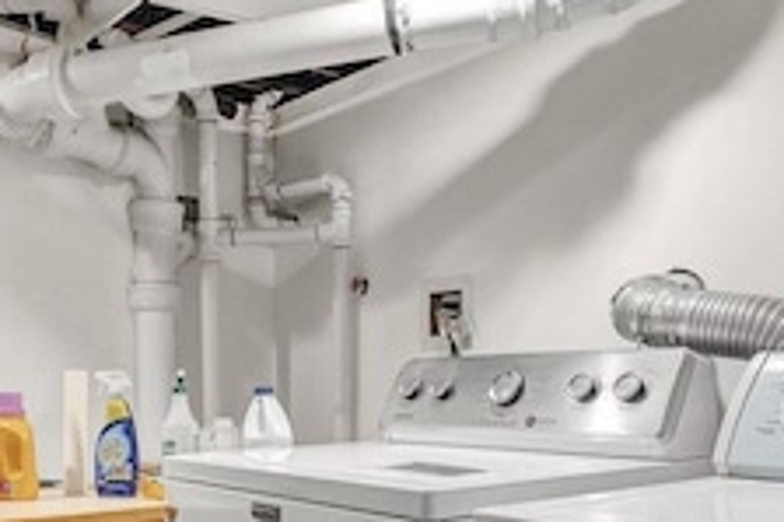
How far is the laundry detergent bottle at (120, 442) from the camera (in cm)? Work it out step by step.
Edge pixels: (117, 373), (116, 497)
Physical size ≈ 26.4 cm
Apparent size = √((117 - 116)² + (497 - 373)²) = 124 px
Focal length ≈ 890 px
Depth = focal length · physical size / apparent size = 890 · 26.4 / 124 = 189.5 cm
